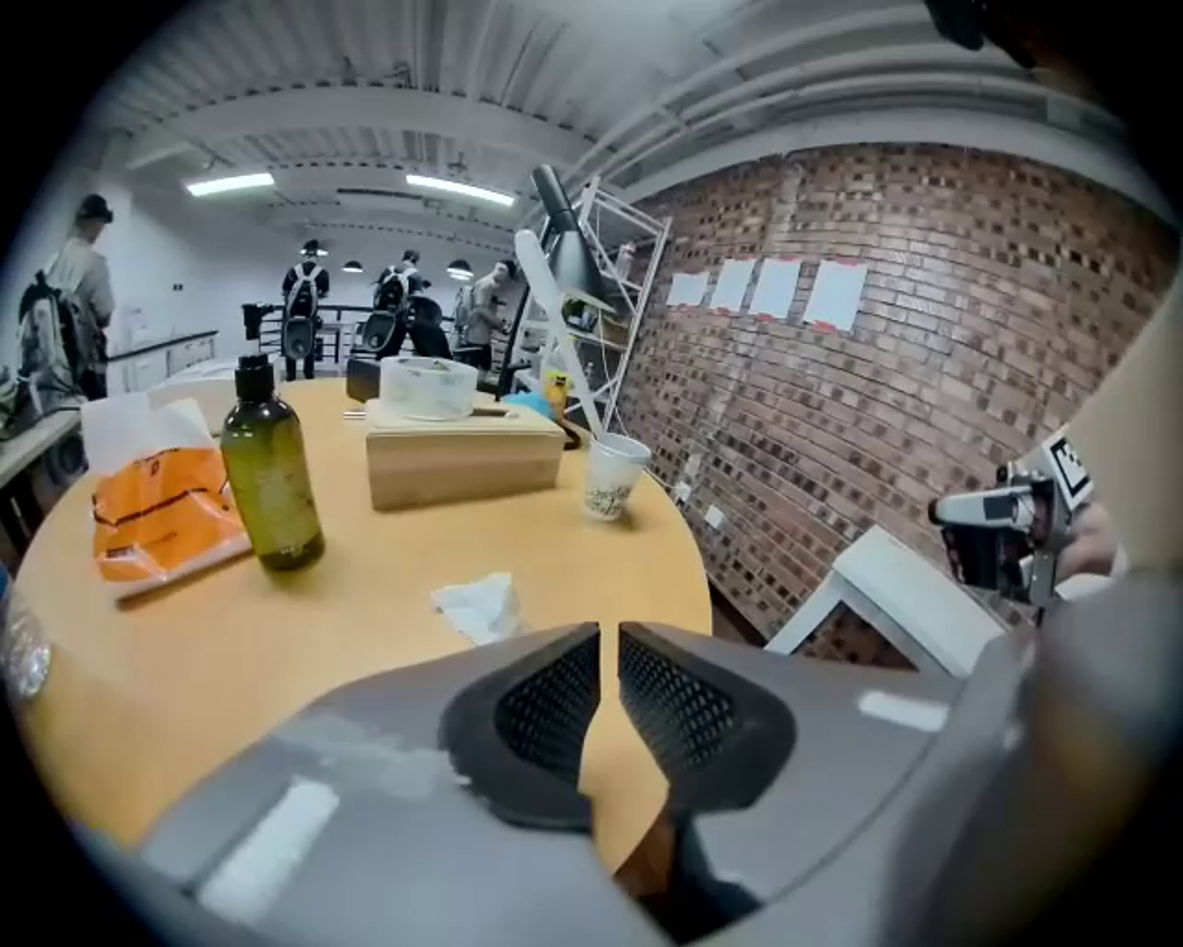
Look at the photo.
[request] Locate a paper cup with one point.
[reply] 612,476
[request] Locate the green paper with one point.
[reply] I can't tell, because I don't see any green paper.
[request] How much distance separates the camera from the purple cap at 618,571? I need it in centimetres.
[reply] I can't see the purple cap here.
